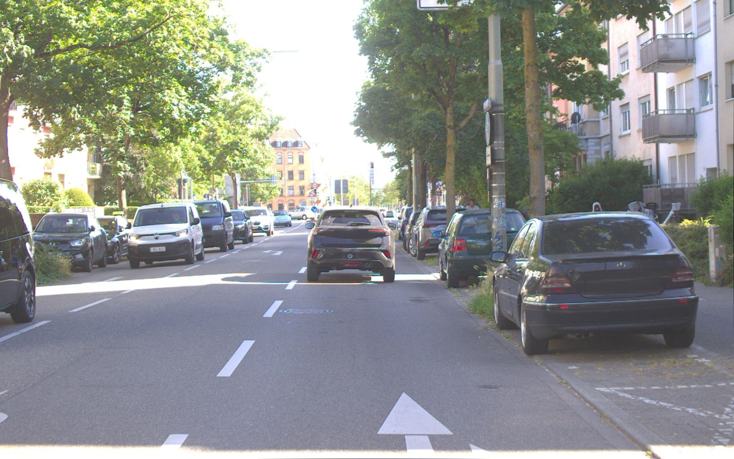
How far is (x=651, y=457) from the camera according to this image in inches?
317

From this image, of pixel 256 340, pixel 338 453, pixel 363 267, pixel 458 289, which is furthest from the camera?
pixel 363 267

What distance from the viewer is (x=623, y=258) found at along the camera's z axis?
1233 centimetres

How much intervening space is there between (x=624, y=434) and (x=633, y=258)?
3.68m

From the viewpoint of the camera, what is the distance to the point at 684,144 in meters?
52.4

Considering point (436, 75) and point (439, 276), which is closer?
point (439, 276)

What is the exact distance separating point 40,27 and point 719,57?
25.1 metres

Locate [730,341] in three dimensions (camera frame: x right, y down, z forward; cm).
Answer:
(384, 121, 1373)

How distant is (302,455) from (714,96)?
42945 millimetres

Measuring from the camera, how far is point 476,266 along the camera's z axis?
23629 millimetres

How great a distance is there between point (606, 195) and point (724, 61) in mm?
9459

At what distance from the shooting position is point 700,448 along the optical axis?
26.8 ft

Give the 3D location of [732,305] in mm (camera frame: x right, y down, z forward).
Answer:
(4955, 1074, 17629)

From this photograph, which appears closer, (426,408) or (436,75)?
(426,408)

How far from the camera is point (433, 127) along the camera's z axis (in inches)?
1731

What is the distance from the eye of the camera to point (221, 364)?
12429mm

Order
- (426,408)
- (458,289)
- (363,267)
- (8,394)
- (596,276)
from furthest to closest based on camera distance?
1. (363,267)
2. (458,289)
3. (596,276)
4. (8,394)
5. (426,408)

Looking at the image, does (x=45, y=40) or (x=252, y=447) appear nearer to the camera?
(x=252, y=447)

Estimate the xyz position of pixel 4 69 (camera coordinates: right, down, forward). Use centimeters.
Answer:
(-816, -350, 2966)

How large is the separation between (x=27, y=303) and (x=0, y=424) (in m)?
8.84

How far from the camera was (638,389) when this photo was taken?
1072 centimetres

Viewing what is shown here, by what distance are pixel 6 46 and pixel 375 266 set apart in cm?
1004

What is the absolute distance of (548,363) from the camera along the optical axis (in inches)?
502
